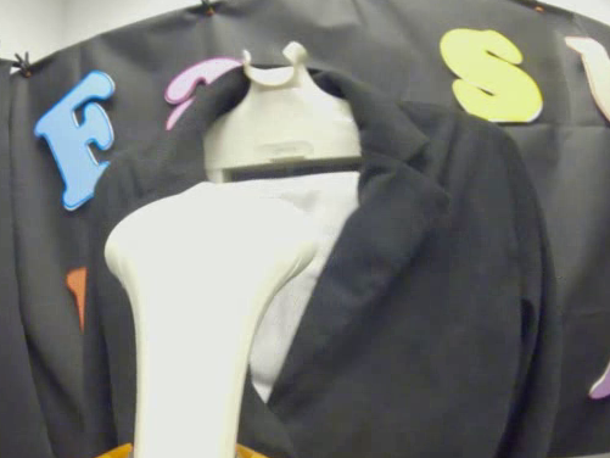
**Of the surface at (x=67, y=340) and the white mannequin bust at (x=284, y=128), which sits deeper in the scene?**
The surface at (x=67, y=340).

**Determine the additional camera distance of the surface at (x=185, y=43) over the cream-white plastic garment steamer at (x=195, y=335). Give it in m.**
Roughly 0.676 meters.

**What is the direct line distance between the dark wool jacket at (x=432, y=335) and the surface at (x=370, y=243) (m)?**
Roughly 0.091 meters.

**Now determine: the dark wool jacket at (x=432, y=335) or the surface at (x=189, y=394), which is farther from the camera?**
The dark wool jacket at (x=432, y=335).

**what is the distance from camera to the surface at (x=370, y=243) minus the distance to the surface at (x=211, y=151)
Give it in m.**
Roughly -0.075 meters.

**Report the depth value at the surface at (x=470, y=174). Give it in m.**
Roughly 0.292 meters.

